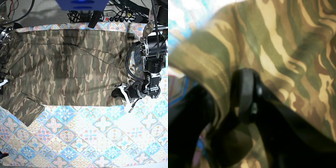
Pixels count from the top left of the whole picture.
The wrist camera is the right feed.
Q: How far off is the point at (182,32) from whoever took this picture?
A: 0.129 m
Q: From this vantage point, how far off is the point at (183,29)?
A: 0.130 m
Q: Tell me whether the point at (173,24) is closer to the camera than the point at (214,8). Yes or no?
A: yes
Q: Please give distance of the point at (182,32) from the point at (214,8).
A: 0.051 m
